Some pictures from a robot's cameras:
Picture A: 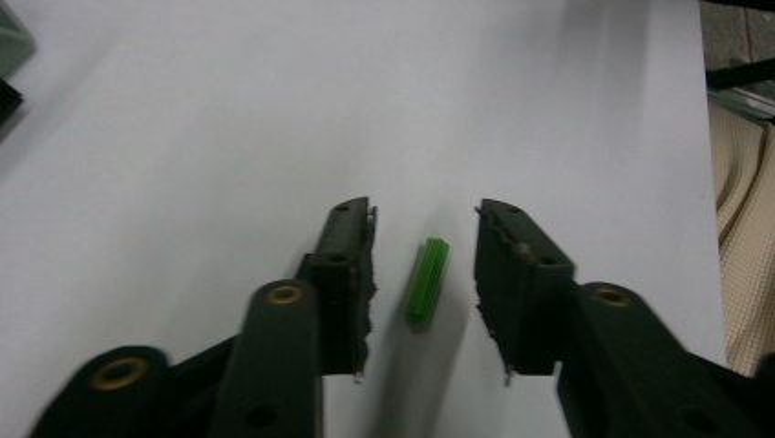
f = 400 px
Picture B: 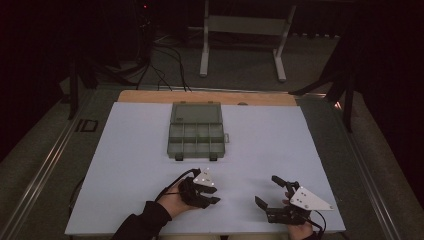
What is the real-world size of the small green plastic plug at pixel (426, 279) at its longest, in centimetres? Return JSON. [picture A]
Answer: {"value_cm": 2.6}
